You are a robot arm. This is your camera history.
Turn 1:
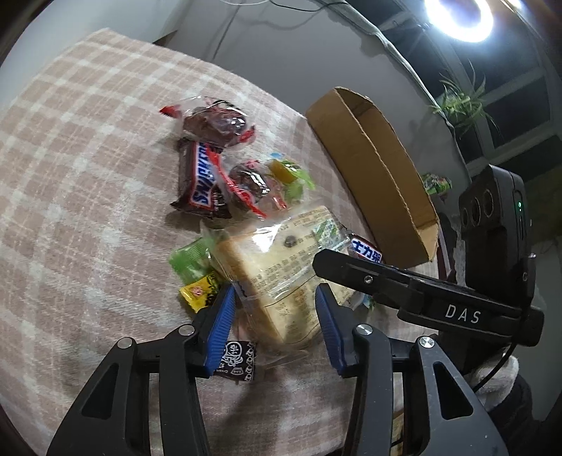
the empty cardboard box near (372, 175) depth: 229 mm
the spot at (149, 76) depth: 146 mm
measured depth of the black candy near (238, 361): 118 mm
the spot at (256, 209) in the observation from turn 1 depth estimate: 124 mm
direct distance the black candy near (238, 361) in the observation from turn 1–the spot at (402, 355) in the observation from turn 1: 98 mm
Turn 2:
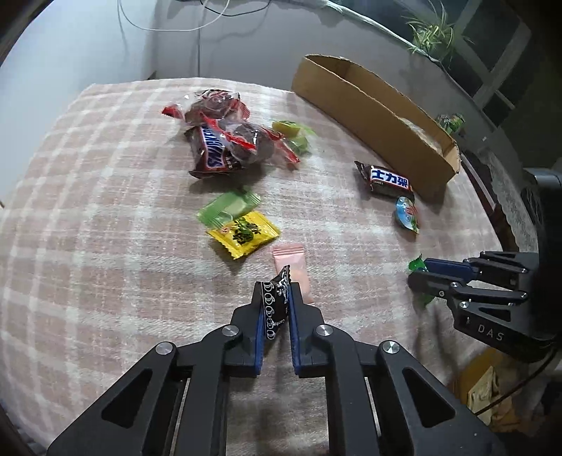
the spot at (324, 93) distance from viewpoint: 239 mm
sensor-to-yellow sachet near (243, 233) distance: 135 mm
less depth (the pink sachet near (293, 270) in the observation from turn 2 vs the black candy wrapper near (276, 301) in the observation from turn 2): the black candy wrapper
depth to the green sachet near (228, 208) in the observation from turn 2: 150 mm
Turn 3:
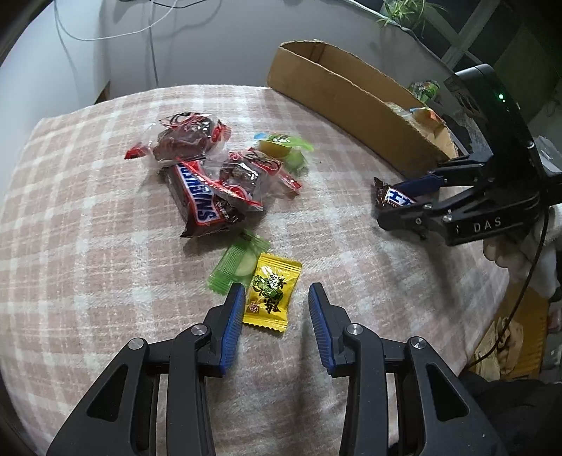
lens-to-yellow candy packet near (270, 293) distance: 123 mm
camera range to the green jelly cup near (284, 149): 159 mm
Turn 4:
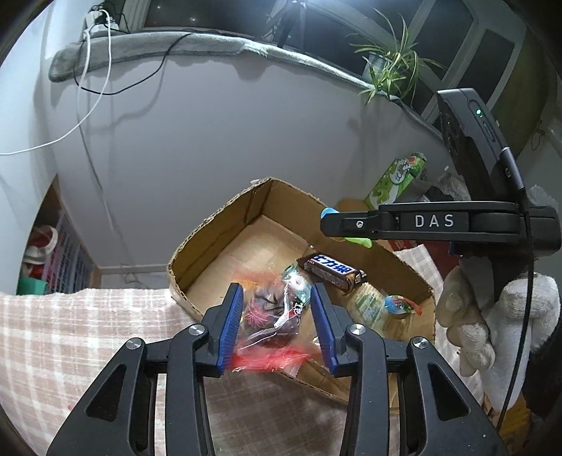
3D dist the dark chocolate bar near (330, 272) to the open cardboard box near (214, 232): 125 mm
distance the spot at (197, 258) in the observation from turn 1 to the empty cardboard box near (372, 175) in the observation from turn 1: 208 mm
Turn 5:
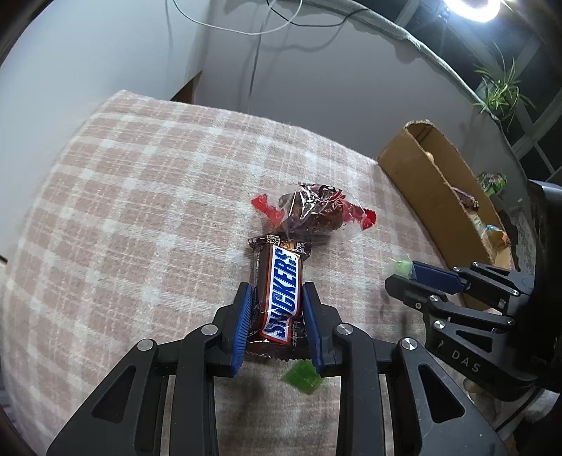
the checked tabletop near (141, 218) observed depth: 131 mm
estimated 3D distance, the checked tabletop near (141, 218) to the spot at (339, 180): 176 mm
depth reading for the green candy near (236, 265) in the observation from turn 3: 131 mm
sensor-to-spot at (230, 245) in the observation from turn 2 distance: 127 mm
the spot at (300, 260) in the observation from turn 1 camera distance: 138 mm
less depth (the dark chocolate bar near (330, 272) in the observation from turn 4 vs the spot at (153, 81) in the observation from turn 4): the dark chocolate bar near (330, 272) in the observation from turn 4
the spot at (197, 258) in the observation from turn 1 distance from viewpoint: 132 mm
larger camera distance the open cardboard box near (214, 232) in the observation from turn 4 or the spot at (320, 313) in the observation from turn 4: the open cardboard box near (214, 232) in the observation from turn 4
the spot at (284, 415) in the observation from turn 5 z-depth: 100 mm
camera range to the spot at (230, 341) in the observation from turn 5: 72 mm
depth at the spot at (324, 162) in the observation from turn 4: 640 mm
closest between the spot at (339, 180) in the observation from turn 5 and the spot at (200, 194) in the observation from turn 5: the spot at (200, 194) in the observation from turn 5
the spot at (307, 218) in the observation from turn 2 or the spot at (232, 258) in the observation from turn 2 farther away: the spot at (307, 218) in the observation from turn 2
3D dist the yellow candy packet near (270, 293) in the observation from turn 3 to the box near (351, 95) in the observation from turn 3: 207 mm
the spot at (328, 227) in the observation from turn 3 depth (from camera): 166 mm
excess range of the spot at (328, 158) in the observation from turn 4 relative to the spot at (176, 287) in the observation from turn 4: 497 mm
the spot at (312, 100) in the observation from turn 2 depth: 261 mm
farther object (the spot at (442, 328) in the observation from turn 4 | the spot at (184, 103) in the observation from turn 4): the spot at (184, 103) in the observation from turn 4
